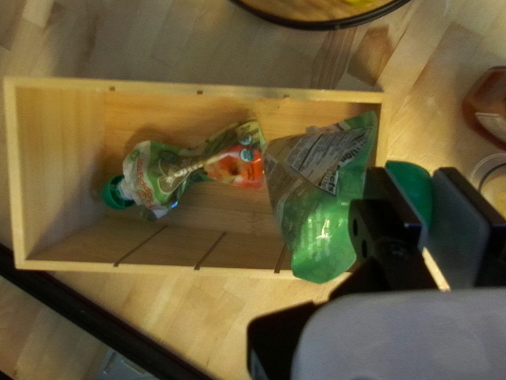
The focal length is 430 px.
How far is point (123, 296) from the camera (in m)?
0.463
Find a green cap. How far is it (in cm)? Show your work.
Pixel: (116, 202)
Edge pixels: (110, 179), (122, 208)
Span in pixels = √((122 − 110)² + (208 − 179)²) = 31 px
Physical span ≈ 3.1 cm
Distance from the camera = focal length × physical span / span in pixels = 430 × 3.1 / 31 = 43.0 cm
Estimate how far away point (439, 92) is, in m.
0.357
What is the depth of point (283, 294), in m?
0.421
